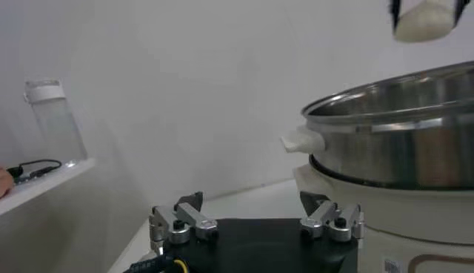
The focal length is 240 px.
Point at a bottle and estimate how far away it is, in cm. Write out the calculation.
Pixel: (45, 96)
Edges: (38, 81), (71, 165)
Size in the image = sqrt((71 - 38)**2 + (165 - 81)**2) = 90 px
Physical size ~ 20.1 cm
Depth = focal length * physical size / size in the image = 240 * 20.1 / 90 = 53.6 cm
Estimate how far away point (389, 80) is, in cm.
41.6
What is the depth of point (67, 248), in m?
0.731
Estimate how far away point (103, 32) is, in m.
0.616
